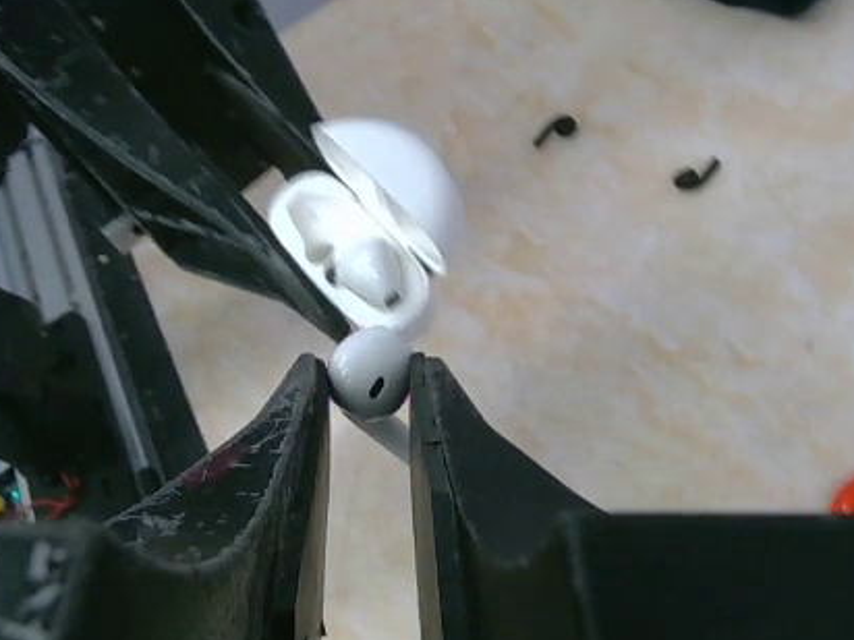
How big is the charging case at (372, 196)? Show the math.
Real size ~ 4.3 cm
Edge pixels: (334, 304), (398, 127)
Apparent size = sqrt((398 - 334)**2 + (304 - 127)**2) = 188 px
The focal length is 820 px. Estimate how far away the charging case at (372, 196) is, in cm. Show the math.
Distance = focal length * real size / apparent size = 820 * 4.3 / 188 = 18.8 cm
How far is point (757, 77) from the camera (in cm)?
54.8
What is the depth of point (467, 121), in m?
0.604
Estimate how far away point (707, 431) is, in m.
0.443
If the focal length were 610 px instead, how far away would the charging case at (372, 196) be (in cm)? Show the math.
Distance = focal length * real size / apparent size = 610 * 4.3 / 188 = 14.0 cm
